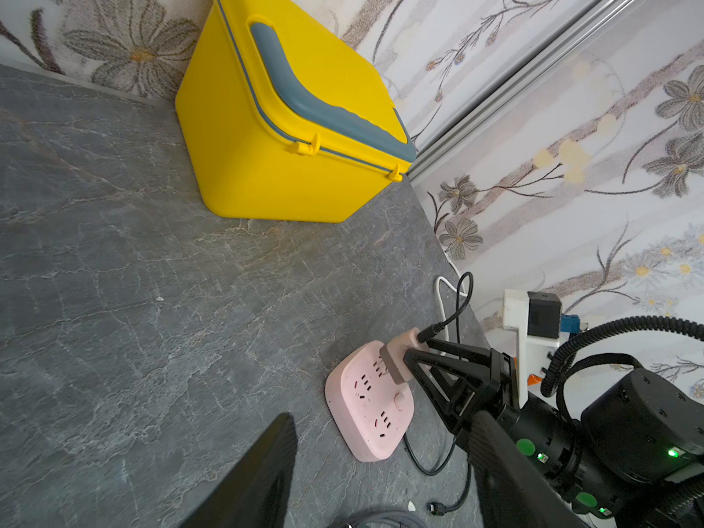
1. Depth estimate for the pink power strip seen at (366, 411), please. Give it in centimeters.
30.4 centimeters
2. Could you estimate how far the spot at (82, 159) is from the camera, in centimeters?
26.0 centimeters
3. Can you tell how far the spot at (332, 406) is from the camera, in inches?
11.9 inches
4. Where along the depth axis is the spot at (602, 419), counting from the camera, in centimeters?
21.5 centimeters
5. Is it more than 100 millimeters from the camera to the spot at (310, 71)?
yes
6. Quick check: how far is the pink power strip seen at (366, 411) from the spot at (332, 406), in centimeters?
3.5 centimeters
